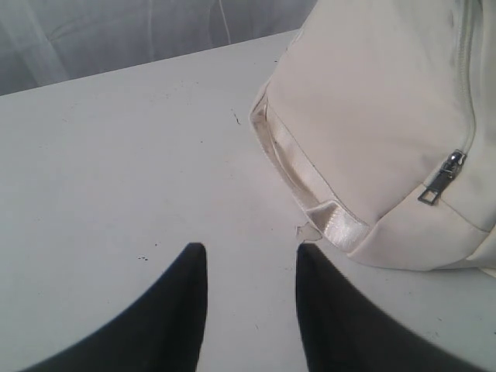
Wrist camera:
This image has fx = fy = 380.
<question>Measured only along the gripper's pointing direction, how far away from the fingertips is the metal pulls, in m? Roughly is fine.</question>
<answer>0.13 m</answer>
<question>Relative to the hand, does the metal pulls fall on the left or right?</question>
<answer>right</answer>
